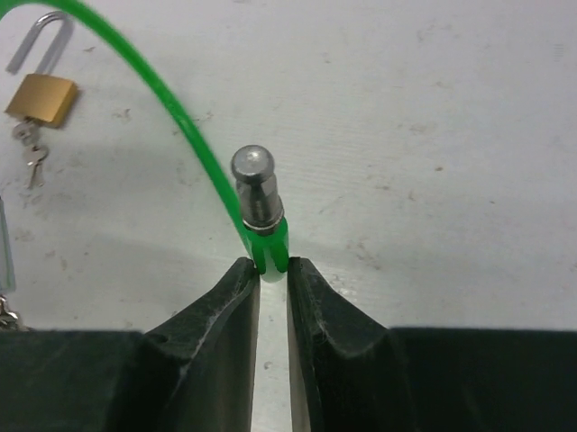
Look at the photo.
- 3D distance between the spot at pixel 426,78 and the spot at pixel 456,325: 19.0cm
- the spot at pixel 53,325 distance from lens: 29.6cm
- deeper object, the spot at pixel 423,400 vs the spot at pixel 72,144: the spot at pixel 72,144
